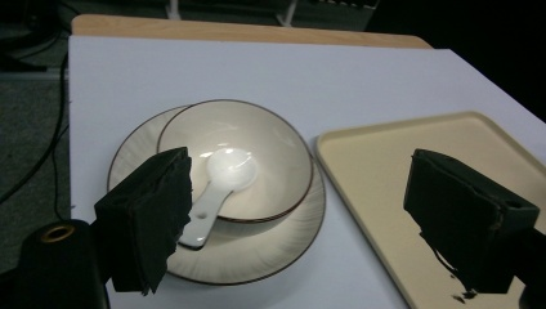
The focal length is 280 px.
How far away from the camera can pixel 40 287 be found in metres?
0.048

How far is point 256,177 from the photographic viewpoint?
256 millimetres

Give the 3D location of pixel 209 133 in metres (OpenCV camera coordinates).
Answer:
(-0.052, -0.017, 0.232)

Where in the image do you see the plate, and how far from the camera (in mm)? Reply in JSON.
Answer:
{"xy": [258, 252], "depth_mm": 220}

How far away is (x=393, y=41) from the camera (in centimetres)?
66.7

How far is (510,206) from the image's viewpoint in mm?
62

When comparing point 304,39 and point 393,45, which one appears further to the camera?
point 393,45

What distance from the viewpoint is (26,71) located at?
1083 mm

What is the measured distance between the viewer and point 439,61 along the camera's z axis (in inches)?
24.78

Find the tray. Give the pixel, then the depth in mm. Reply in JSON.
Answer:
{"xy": [401, 155], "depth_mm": 363}

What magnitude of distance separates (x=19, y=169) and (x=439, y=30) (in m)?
1.617

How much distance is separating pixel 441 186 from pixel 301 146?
0.496ft

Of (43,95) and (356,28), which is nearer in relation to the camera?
(43,95)

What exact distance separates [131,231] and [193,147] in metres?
0.166

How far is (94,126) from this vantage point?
0.866ft

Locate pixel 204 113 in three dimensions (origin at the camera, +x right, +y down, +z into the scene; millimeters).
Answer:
(-54, -32, 225)

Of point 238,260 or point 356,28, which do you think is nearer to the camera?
point 238,260

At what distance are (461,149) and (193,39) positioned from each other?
443 millimetres

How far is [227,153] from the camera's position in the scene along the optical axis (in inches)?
9.66
